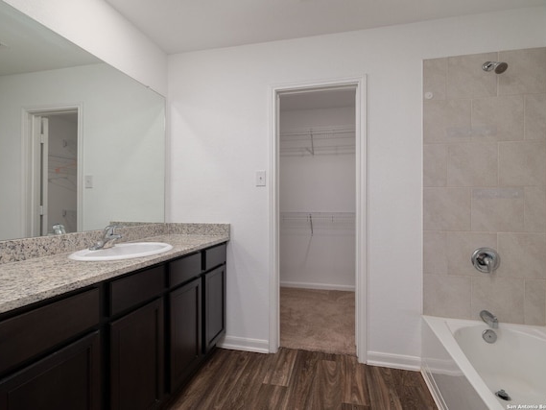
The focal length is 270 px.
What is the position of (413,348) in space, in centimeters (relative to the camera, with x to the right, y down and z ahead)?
(96, 98, 179)

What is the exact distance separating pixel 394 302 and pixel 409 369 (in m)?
0.44

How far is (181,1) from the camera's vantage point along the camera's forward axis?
1655 millimetres

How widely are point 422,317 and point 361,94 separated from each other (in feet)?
5.19

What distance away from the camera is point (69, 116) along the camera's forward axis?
156 centimetres

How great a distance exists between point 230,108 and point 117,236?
1.22 metres

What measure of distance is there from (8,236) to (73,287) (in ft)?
2.04

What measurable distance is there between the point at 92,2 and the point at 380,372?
9.56 feet

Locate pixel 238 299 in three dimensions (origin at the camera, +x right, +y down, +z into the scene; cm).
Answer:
(-27, 73, 209)

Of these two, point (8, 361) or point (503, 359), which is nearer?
point (8, 361)

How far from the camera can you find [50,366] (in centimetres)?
89

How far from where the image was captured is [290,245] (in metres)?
3.63

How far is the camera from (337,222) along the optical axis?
11.4 feet

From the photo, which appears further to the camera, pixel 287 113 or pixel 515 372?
pixel 287 113

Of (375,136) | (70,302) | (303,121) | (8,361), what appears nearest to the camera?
(8,361)

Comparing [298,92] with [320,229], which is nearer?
[298,92]

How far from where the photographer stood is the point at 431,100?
174cm

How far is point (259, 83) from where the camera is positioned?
2.04 meters

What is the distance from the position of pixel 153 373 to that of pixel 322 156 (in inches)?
113

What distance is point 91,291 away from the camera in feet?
3.37

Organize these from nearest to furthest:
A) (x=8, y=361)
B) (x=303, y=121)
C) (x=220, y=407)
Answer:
(x=8, y=361)
(x=220, y=407)
(x=303, y=121)

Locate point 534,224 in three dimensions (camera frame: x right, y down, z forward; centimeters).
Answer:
(163, 12, 161)

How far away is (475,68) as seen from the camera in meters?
1.68
